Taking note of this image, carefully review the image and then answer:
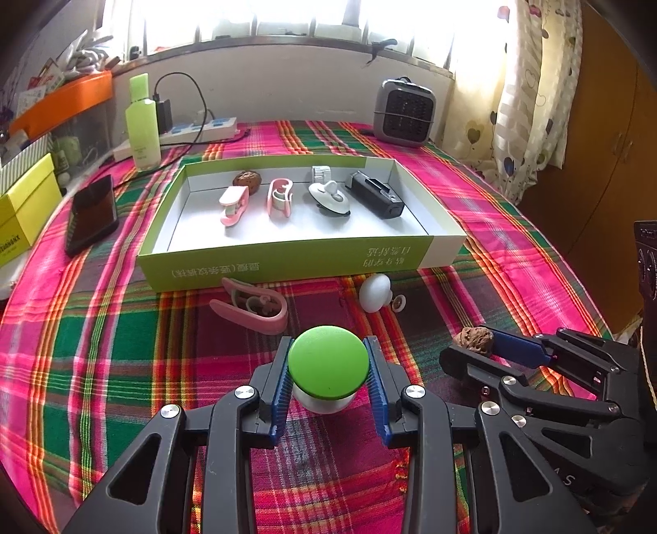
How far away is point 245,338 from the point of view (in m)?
0.141

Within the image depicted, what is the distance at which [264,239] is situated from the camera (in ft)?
0.652

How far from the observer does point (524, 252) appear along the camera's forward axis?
24.6cm

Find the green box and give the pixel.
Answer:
(287,263)

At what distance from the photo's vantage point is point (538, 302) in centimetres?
18.7

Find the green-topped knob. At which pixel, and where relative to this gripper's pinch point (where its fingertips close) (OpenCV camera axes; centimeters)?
(327, 362), offset (0.0, -0.2, -3.4)

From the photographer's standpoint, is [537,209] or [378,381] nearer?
[378,381]

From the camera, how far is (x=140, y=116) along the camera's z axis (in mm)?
223

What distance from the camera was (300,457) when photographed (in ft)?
0.330

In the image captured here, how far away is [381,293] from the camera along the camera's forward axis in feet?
0.486

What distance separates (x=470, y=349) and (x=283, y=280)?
0.127 m

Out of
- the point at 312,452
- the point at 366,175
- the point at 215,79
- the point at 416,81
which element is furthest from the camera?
the point at 416,81

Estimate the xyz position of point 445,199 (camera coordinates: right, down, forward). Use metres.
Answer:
(0.154, -0.105, 0.294)

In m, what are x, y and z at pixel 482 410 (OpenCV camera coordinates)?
(0.049, 0.042, 0.062)

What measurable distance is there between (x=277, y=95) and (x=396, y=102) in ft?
1.005

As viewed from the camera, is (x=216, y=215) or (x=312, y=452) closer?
(x=312, y=452)

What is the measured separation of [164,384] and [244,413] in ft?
0.263

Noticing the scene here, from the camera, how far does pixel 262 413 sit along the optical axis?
0.071 metres

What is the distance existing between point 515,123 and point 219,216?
667 mm
